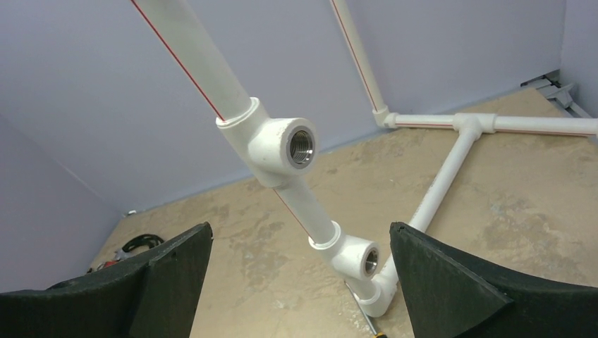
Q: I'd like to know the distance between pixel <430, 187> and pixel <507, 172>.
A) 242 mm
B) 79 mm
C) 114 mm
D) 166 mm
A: C) 114 mm
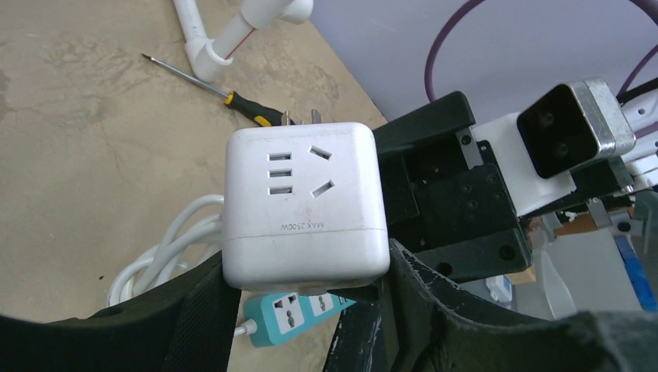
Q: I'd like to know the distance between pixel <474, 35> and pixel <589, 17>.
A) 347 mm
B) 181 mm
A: B) 181 mm
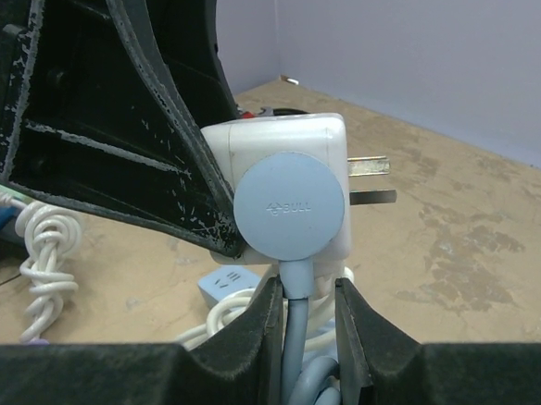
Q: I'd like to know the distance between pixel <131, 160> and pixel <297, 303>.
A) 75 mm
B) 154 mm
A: A) 75 mm
